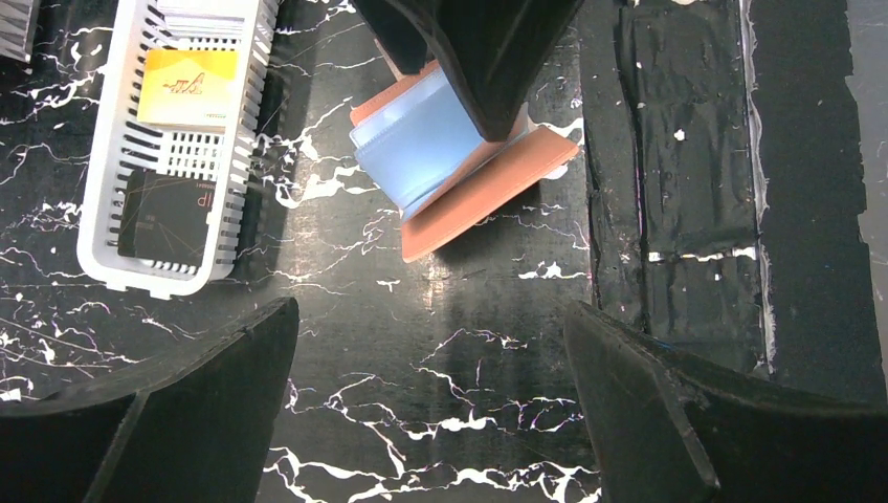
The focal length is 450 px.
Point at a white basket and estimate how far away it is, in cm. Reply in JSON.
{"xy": [190, 154], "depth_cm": 33.8}
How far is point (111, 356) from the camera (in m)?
0.345
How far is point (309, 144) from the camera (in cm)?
32.5
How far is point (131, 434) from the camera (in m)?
0.069
